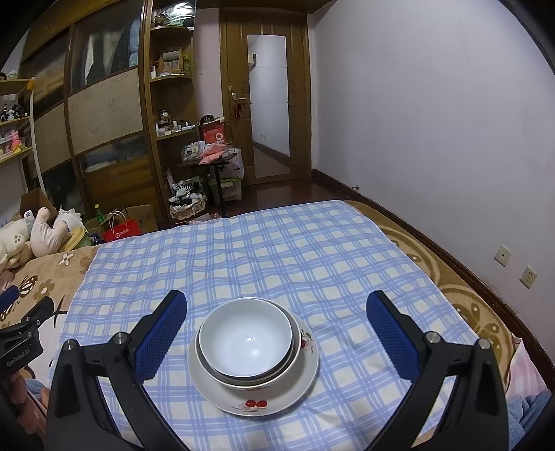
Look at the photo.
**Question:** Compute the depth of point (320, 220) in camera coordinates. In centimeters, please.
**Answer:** 61.7 cm.

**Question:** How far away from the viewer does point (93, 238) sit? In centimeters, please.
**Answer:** 87.6 cm.

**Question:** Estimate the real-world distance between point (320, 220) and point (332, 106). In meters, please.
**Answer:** 1.648 m.

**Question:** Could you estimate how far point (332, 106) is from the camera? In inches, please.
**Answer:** 68.3 in.

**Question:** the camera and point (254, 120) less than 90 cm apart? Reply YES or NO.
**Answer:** NO.

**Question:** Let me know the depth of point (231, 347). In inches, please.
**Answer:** 9.3 in.

